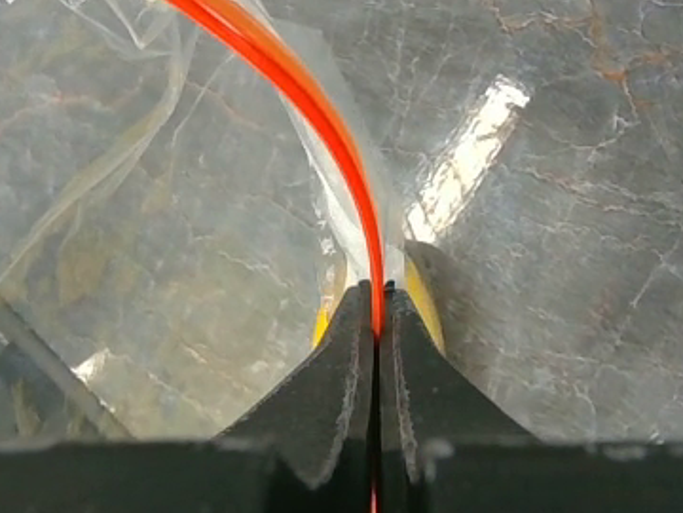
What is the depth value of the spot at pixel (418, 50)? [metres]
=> I'd say 0.329 metres.
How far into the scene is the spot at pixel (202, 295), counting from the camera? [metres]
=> Depth: 0.392 metres.
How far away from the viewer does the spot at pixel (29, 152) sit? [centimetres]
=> I'd say 43.2 centimetres.
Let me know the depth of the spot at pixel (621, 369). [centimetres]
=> The camera is 30.4 centimetres from the spot at pixel (621, 369).
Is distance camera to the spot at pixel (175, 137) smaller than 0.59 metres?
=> Yes.
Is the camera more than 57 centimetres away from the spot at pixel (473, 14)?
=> No.
